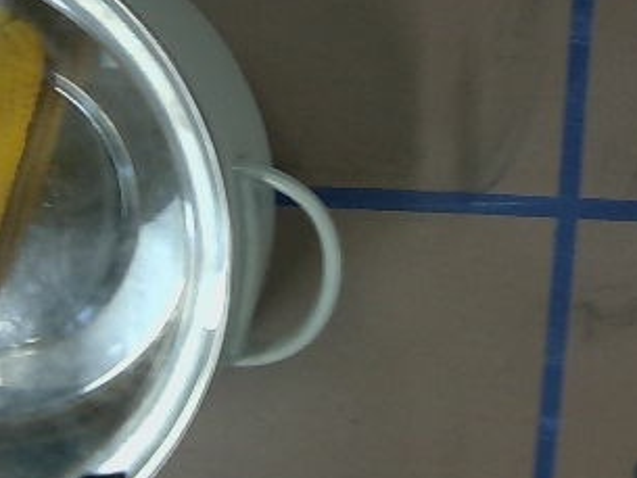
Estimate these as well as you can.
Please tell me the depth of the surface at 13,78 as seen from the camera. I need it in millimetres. 364 millimetres
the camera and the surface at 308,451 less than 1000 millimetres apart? yes
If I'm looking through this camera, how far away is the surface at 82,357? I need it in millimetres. 412 millimetres
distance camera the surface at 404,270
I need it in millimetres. 459 millimetres
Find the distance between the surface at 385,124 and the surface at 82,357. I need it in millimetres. 169 millimetres
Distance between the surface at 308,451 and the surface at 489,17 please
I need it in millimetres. 224 millimetres
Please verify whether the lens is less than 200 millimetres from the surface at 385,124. no
